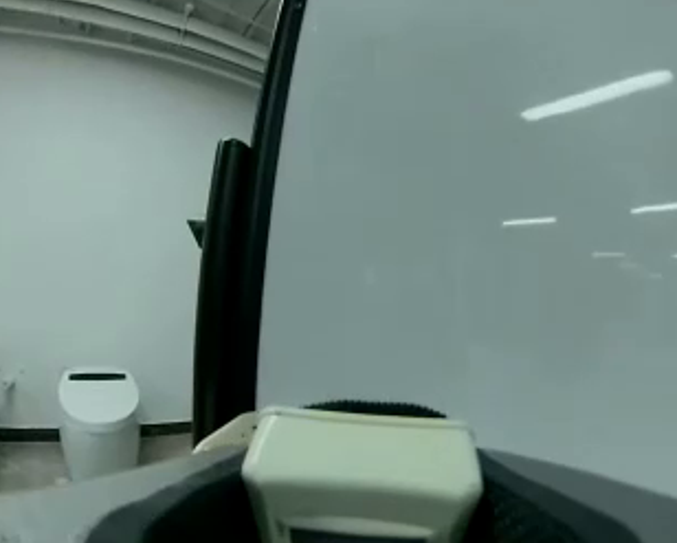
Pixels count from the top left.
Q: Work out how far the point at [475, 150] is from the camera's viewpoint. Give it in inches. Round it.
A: 6 in
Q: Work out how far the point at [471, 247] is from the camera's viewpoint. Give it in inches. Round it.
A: 6 in
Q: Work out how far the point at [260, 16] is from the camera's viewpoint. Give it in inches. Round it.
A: 79 in
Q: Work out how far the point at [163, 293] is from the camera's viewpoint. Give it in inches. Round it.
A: 82 in
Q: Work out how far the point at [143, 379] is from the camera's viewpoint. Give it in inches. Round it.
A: 78 in
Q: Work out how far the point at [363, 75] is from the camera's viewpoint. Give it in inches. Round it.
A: 7 in
